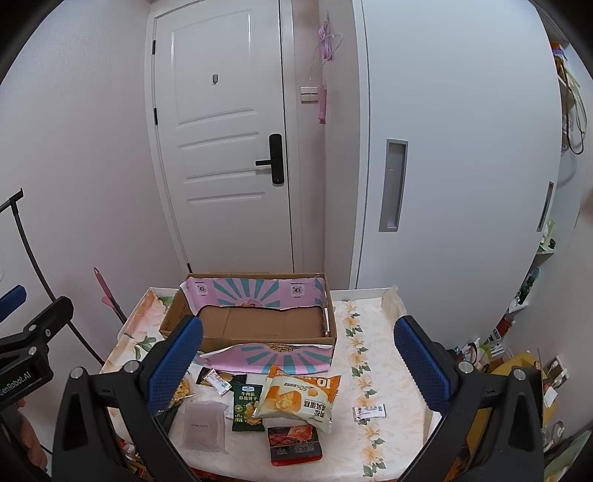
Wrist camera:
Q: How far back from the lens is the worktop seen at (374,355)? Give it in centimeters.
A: 40.2
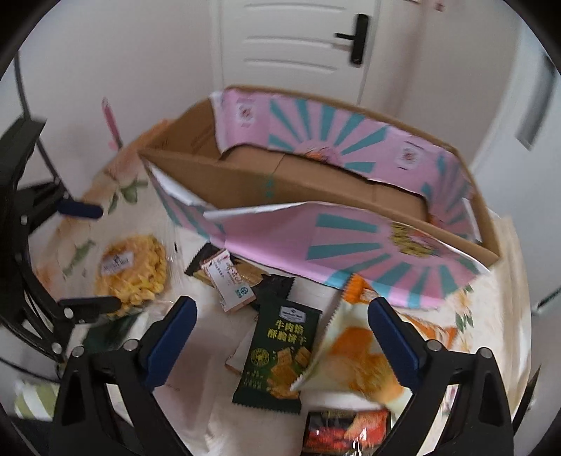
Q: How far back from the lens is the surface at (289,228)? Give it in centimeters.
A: 14.9
